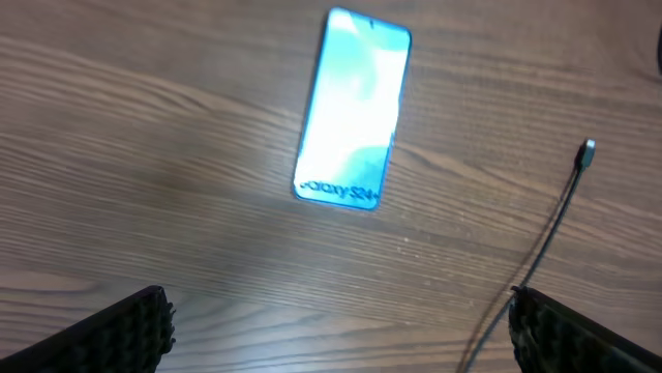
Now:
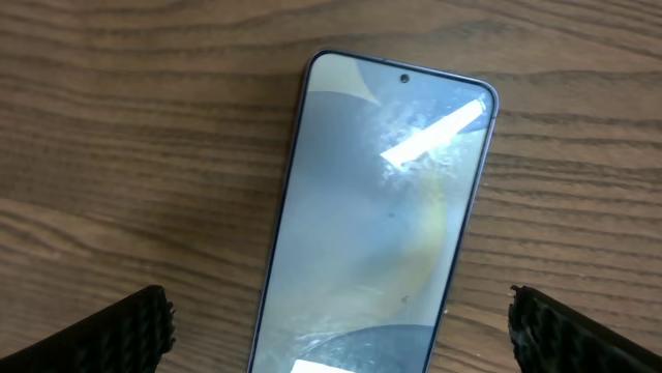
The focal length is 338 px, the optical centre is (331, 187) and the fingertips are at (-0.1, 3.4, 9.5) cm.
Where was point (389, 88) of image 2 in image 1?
[365, 29]
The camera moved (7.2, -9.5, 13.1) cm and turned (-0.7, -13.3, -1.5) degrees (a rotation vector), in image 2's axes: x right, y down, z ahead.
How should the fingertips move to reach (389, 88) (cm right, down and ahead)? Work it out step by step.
In image 1: (365, 29)
Lens distortion: small
With the camera's turn undone = (365, 29) rotated by (0.7, 13.3, 1.5) degrees = (453, 17)
Disparity in y = 17 - 88 = -71 px
Pixels from centre = 17 - 187 = -170 px
Depth = (focal length * move down - pixels from centre * move ahead) / disparity = (338 * (-9.5) - (-170) * 13.1) / (-71) = (-3211 - (-2227)) / (-71) = -984 / (-71) = 13.9 cm
Right of the camera = (x - centre x) * depth / focal length = (389 - 331) * 13.9 / 338 = 2.4 cm
Down from the camera = (y - centre y) * depth / focal length = (88 - 187) * 13.9 / 338 = -4.1 cm
Offset = (right, down, depth) - fingertips = (2.4, -4.1, 13.9) - (-0.1, 3.4, 9.5) = (2.5, -7.5, 4.4) cm
Between the fingers? no
